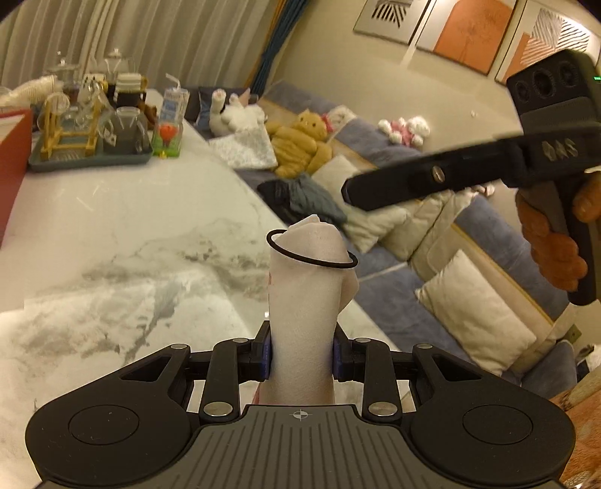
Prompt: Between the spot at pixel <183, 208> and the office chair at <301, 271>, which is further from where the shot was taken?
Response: no office chair visible

